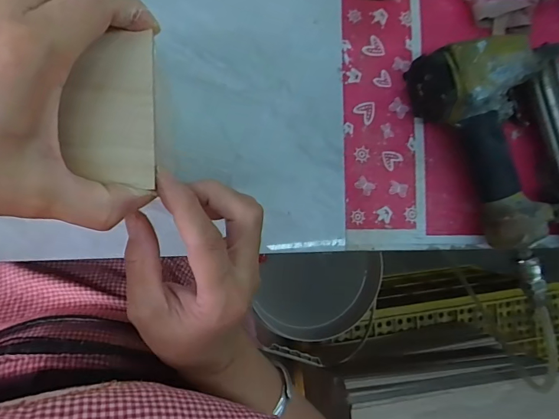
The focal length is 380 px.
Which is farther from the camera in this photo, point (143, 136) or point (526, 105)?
point (526, 105)

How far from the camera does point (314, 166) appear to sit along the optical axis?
1.128 feet

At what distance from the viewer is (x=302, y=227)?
34.0cm

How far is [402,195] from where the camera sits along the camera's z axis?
37.1 cm

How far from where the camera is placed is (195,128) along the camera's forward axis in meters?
0.328

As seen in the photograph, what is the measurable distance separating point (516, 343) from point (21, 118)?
1.011 meters

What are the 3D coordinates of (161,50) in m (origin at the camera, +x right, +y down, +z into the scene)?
(-0.103, -0.138, 0.326)

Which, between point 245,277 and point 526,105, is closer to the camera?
point 245,277

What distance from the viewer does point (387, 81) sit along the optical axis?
375mm

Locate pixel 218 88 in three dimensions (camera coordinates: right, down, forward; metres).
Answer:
(-0.054, -0.107, 0.333)

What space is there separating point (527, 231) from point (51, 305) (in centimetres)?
42.7

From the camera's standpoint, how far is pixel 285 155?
1.126ft

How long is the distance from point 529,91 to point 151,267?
38.2 cm

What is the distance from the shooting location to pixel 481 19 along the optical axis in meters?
0.390

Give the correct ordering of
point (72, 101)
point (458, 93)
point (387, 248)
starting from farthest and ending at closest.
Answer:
point (387, 248)
point (458, 93)
point (72, 101)

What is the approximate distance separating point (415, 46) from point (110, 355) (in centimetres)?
39.9

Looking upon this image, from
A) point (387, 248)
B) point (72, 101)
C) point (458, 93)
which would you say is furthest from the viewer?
point (387, 248)

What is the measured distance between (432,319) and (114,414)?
734mm

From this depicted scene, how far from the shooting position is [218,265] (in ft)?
0.675

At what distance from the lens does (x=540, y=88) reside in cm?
37.0

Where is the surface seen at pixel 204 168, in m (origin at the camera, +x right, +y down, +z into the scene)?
(-0.066, -0.036, 0.330)

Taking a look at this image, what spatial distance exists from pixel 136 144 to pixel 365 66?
10.27 inches

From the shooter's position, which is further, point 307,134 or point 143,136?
point 307,134
